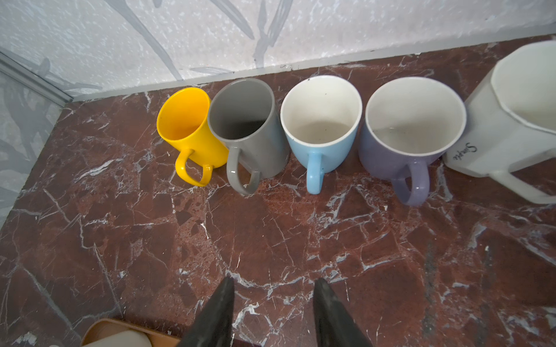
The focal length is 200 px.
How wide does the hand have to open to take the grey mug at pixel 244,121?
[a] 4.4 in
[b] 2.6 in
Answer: [b]
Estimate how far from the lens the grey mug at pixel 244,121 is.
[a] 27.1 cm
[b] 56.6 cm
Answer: [a]
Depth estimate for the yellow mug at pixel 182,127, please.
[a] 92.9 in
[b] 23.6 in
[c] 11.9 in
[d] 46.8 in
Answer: [c]
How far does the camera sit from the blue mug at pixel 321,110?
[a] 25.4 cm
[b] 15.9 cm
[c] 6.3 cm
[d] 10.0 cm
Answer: [a]
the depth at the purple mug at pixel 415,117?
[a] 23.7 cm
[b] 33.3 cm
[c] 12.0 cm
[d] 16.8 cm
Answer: [a]
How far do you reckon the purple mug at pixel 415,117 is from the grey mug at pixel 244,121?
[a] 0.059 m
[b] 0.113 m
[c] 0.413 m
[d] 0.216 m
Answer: [d]
